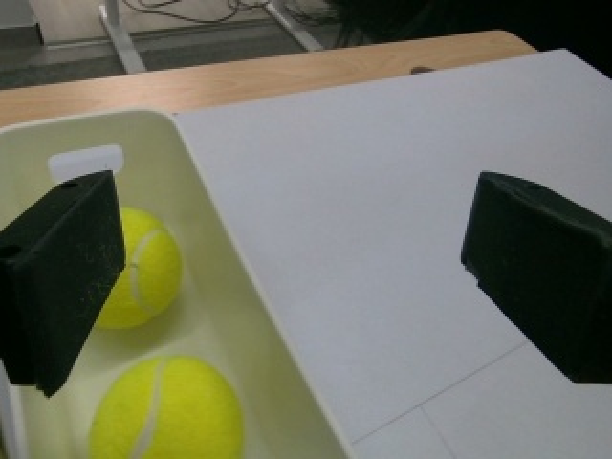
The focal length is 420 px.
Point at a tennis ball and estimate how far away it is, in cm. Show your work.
Position in the image: (167, 415)
Opposite edges: (100, 407), (238, 407)
Size in the image = 238 - 100 = 138 px
True size ≈ 6.0 cm
Depth = focal length · true size / size in the image = 420 · 6.0 / 138 = 18.3 cm
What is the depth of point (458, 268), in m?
0.317
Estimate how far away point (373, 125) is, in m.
0.418
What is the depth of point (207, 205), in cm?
20.4
